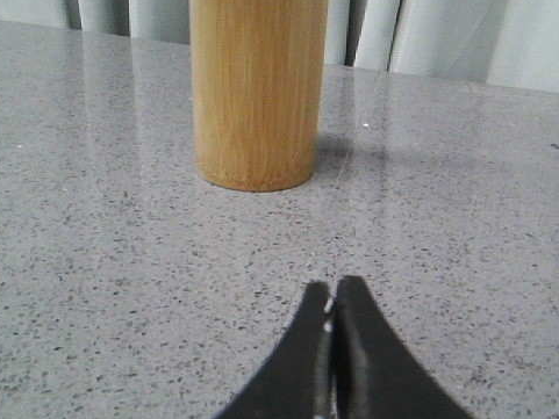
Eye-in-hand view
the bamboo cup lateral displacement	left by 47 millimetres
fingertips to the bamboo cup along approach axis	221 millimetres
